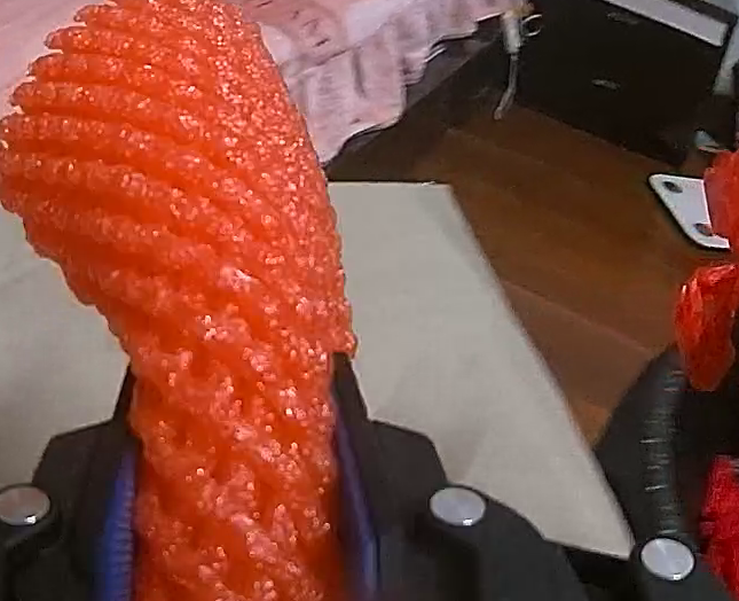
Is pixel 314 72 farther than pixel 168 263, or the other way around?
pixel 314 72

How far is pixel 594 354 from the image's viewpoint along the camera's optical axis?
1.212m

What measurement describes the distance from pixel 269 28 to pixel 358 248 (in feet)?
1.769

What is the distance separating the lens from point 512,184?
159.5cm

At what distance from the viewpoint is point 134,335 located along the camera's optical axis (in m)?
0.097

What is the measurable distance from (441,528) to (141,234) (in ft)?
0.193

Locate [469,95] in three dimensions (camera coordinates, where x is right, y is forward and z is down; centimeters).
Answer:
(25.1, 165.2, -48.5)

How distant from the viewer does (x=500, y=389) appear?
14.95 inches

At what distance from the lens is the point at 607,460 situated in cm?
36.8

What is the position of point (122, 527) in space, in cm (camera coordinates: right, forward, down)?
(-2.8, 7.7, 2.8)

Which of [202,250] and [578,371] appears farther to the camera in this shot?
[578,371]

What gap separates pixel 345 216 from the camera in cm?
47.6

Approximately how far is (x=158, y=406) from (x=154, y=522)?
0.016 m

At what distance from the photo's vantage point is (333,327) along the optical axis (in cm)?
11.4

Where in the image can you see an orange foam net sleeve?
(199,371)

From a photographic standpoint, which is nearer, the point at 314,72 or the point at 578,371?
the point at 314,72

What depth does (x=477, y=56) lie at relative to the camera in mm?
1524

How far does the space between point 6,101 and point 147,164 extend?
0.611 m
